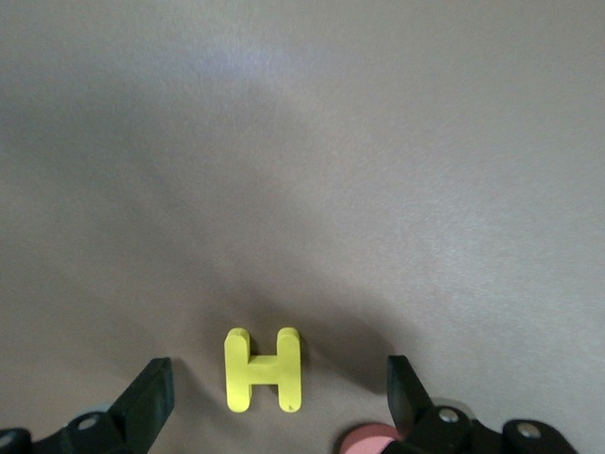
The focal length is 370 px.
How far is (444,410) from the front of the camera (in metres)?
0.105

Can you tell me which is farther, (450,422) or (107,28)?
(107,28)

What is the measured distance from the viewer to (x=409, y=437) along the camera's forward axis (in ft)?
0.302

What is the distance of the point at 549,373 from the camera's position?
14.6 centimetres

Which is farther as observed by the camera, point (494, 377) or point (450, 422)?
point (494, 377)

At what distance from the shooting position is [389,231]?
0.142m

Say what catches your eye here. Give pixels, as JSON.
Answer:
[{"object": "red ring", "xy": [371, 441]}]

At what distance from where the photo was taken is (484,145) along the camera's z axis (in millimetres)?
138

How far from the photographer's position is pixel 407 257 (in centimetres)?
14.3

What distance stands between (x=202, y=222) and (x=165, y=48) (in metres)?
0.067

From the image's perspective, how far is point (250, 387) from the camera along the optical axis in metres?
0.144

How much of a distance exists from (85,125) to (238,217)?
0.227ft

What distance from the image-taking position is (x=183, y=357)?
0.148m

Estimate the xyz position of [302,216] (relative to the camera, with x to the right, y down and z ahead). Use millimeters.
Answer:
(-1, -5, 142)

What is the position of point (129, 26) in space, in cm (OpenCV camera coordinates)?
(-6.6, -7.6, 13.7)

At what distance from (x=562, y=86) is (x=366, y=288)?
106 mm

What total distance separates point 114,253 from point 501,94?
162mm
